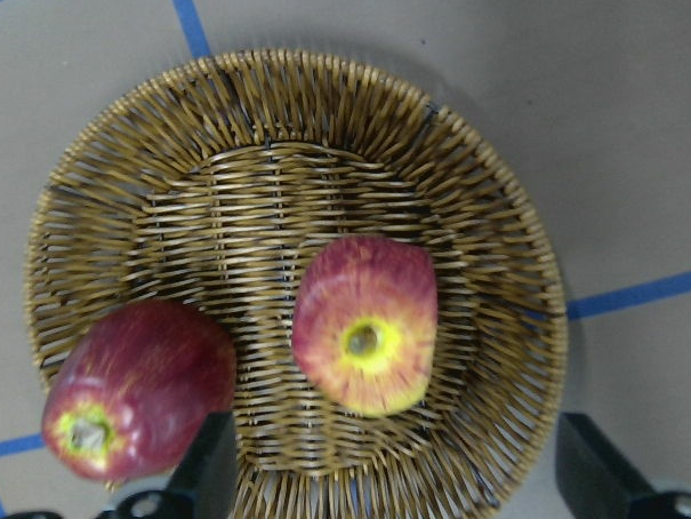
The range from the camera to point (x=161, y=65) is 27 cm.
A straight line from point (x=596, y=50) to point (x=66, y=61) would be 26 cm long.
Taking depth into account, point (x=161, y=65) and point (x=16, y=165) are 10 cm apart.
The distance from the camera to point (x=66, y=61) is 28 cm.
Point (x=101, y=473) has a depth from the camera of 23 cm.
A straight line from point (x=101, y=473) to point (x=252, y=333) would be 10 cm long.
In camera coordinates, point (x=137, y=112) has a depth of 25 cm.
